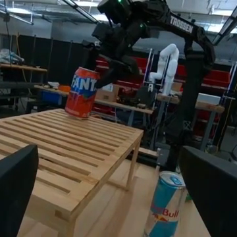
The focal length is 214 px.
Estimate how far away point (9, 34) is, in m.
4.584
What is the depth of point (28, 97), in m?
3.922
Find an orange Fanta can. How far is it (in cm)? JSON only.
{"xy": [81, 93], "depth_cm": 52.0}
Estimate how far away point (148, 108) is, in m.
2.920
